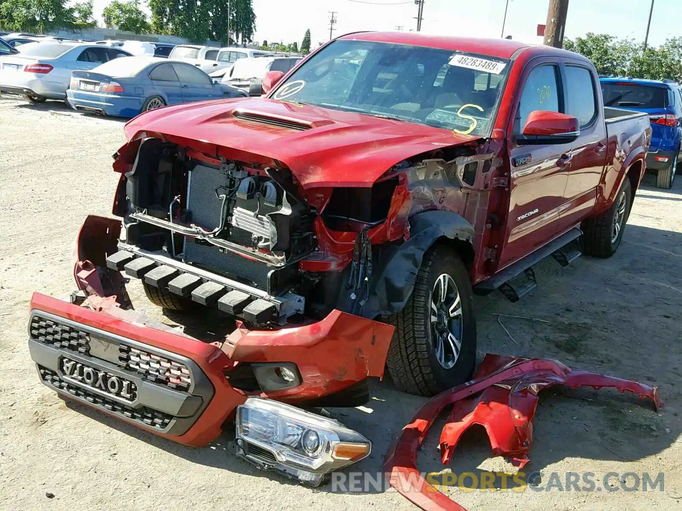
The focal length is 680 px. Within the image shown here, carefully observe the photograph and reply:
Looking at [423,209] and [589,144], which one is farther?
[589,144]

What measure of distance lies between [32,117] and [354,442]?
43.7 feet

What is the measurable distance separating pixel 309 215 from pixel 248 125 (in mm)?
719

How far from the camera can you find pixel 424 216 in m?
3.66

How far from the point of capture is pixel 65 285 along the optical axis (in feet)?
16.8

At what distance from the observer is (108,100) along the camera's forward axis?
45.5 feet

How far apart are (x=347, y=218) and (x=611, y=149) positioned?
3911mm

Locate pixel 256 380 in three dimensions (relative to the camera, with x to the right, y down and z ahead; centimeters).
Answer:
(-40, 60, 325)

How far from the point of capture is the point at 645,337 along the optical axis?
5195mm

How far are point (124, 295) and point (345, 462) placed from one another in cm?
182

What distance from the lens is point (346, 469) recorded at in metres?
3.21

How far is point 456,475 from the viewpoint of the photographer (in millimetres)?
3248

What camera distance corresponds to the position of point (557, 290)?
6211mm

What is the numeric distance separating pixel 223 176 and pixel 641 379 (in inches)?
118

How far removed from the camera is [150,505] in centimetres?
288

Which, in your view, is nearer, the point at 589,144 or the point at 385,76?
the point at 385,76

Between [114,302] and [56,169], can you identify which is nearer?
[114,302]

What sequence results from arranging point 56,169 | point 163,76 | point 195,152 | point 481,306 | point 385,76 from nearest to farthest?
point 195,152 < point 385,76 < point 481,306 < point 56,169 < point 163,76

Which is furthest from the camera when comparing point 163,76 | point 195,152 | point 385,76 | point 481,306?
point 163,76

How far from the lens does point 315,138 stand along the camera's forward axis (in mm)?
3467

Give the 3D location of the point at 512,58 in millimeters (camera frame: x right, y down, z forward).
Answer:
(1173, -1351, 4684)

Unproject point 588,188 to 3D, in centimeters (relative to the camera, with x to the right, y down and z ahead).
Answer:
(218, -60, 602)

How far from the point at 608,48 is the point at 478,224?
35.2 meters
